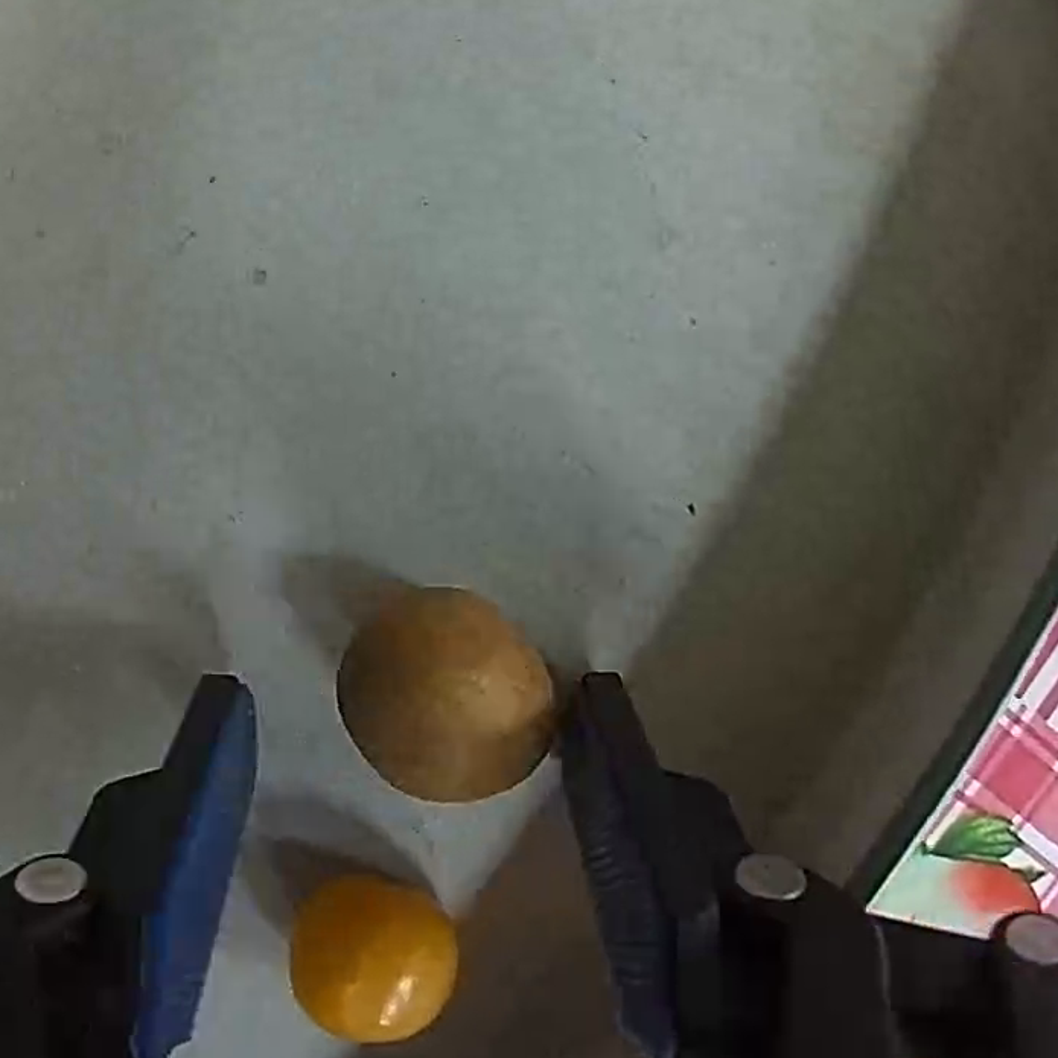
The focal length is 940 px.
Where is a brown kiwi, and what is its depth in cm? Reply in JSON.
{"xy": [446, 714], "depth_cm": 10.9}
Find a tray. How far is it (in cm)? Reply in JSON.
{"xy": [428, 111], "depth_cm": 13.5}
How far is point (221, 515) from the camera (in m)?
0.140
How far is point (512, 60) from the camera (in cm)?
13.3
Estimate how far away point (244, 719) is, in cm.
11.5
